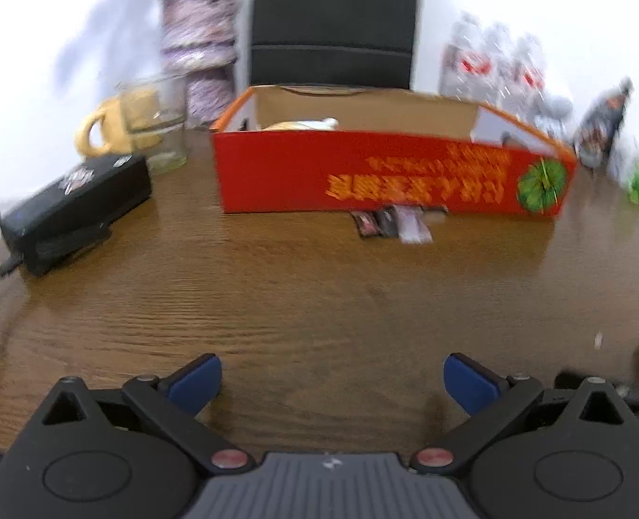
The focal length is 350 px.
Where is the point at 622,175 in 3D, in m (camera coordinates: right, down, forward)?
(0.523, -0.153, 0.426)

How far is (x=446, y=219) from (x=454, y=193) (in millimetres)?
24

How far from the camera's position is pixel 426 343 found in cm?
17.6

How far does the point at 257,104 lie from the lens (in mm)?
432

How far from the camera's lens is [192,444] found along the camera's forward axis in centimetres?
6.3

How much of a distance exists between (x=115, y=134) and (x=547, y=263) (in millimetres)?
524

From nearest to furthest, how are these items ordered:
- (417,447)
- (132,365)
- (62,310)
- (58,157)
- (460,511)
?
(460,511) → (417,447) → (132,365) → (62,310) → (58,157)

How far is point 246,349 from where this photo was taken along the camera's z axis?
17.2 cm

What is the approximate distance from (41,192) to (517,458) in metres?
0.350

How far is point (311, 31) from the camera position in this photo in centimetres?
44.6

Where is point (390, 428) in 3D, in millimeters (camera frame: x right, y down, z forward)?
(30, 73, 137)

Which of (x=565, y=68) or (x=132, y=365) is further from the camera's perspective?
(x=565, y=68)

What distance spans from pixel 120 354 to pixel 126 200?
16.9cm

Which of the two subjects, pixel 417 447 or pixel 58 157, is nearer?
pixel 417 447

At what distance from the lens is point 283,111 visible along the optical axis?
1.443 feet

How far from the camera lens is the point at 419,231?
265 millimetres

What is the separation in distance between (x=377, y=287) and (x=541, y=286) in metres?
0.123

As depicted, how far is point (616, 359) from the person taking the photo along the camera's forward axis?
157 millimetres

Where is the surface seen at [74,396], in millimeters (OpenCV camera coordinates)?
(-66, 36, 72)

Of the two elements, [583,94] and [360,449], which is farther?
[583,94]

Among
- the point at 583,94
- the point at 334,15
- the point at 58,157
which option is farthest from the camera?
the point at 58,157

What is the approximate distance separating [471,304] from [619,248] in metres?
0.229

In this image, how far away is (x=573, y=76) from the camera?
1.729 ft
